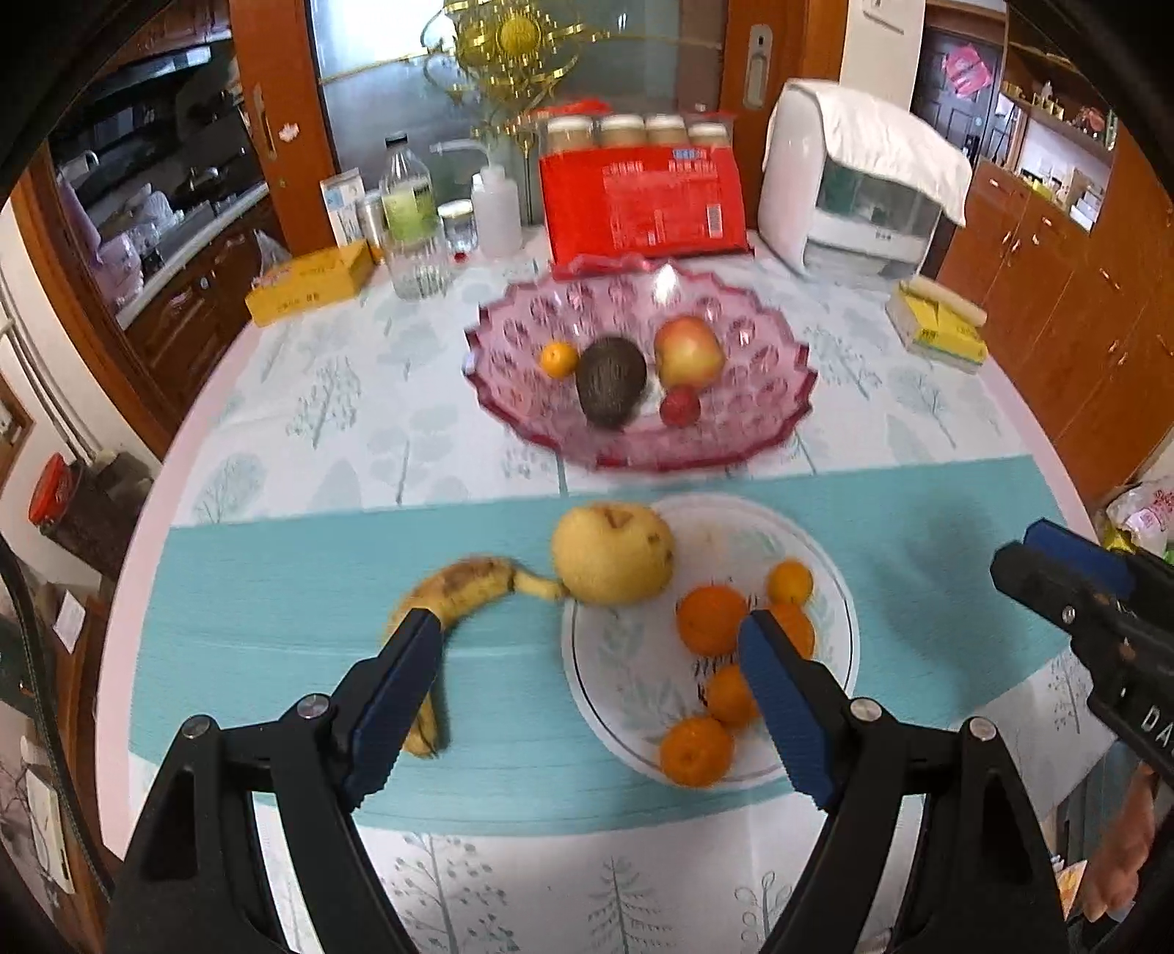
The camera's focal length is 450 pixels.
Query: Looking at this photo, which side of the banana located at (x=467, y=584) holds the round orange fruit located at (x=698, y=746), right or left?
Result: right
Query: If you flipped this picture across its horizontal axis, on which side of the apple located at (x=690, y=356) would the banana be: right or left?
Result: left
